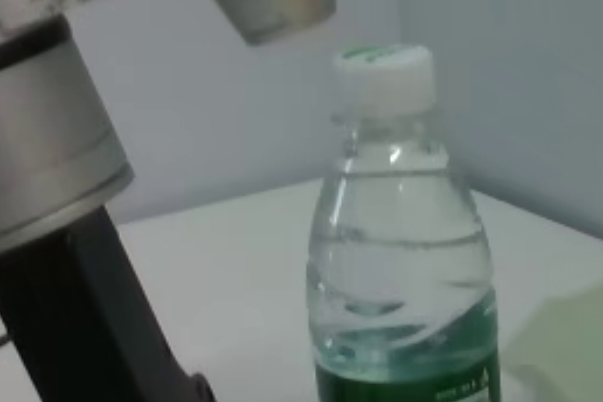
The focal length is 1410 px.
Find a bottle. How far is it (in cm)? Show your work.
Location: (400, 251)
Edges: (313, 338), (497, 318)
Size in pixels = √((497 − 313)² + (338 − 318)²) = 185 px
True size ≈ 5.7 cm
Distance = focal length × true size ÷ size in pixels = 1410 × 5.7 ÷ 185 = 43.4 cm
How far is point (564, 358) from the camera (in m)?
0.525
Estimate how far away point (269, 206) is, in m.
0.898
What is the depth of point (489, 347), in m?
0.439
